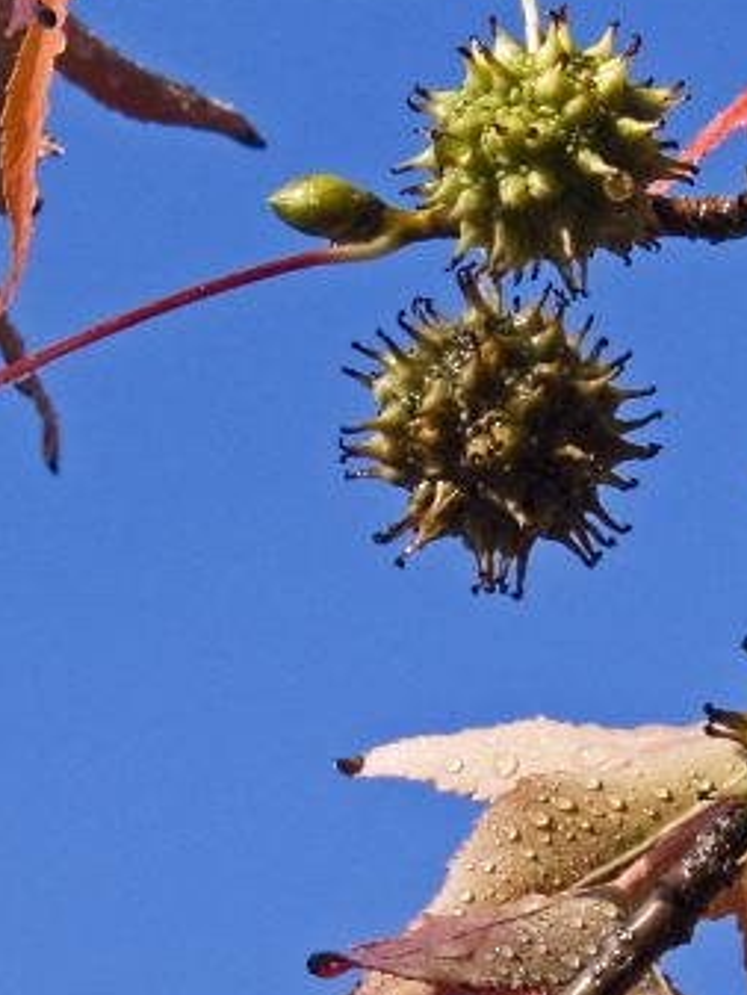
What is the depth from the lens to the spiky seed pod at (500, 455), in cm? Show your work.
Edges: (338, 443), (661, 445)
Physical size across the line of sight ≈ 4.1 cm
Apparent size = √((661 − 338)² + (445 − 443)²) = 323 px
Focal length ≈ 3010 px
Distance = focal length × physical size ÷ apparent size = 3010 × 4.1 ÷ 323 = 38.2 cm
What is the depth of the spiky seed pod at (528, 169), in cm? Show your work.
Edges: (402, 171), (686, 171)
Physical size across the line of sight ≈ 3.4 cm
Apparent size = 686 − 402 = 284 px
Distance = focal length × physical size ÷ apparent size = 3010 × 3.4 ÷ 284 = 36.0 cm
